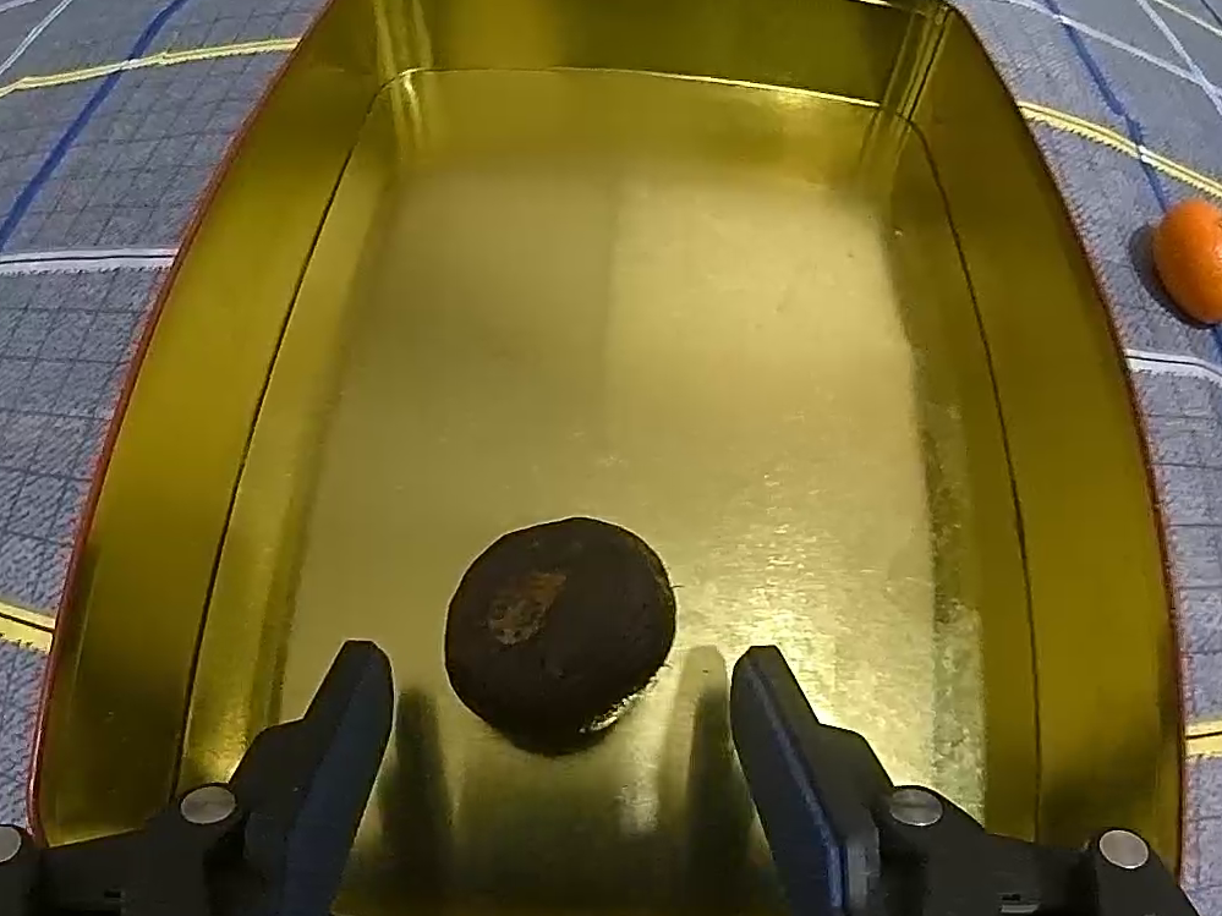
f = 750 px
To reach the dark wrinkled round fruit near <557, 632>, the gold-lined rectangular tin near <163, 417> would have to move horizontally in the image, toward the right.
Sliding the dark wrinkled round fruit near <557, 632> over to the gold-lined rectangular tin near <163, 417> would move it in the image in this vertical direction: up.
